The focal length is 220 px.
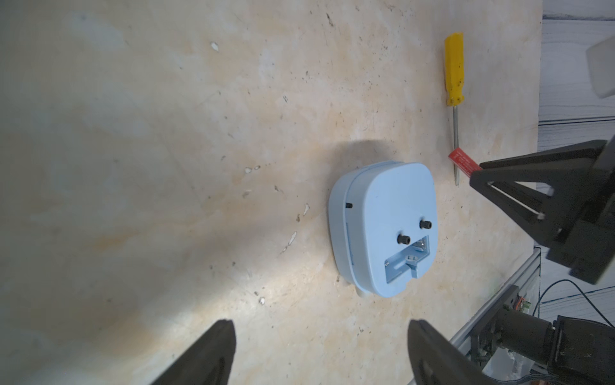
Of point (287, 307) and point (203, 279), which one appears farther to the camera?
point (287, 307)

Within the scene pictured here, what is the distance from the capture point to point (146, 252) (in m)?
0.104

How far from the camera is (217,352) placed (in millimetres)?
78

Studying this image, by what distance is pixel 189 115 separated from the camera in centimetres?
11.1

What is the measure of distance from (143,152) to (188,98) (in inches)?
1.32

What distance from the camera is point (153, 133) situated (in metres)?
0.103

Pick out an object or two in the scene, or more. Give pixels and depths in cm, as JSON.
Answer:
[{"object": "alarm", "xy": [383, 206], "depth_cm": 14.4}, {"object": "yellow-handled screwdriver", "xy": [454, 67], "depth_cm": 23.6}]

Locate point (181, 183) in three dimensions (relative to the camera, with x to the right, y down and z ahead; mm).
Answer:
(-68, -9, 111)

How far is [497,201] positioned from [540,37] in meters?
0.542

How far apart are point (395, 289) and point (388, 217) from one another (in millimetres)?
52

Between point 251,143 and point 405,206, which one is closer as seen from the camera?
point 251,143

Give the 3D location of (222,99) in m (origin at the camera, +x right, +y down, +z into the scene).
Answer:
(-0.050, -0.053, 0.119)

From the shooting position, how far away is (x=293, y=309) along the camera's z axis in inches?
6.02

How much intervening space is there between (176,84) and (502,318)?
51.8 centimetres

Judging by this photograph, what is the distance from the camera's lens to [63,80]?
0.086m

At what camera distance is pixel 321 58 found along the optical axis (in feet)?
0.506

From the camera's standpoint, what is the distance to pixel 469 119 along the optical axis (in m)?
0.292
